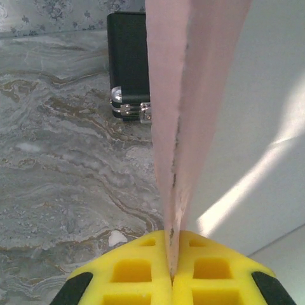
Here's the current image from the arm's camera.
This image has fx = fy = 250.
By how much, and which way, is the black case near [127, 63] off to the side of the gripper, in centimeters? 6.3 centimeters left
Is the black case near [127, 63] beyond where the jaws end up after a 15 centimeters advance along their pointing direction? yes
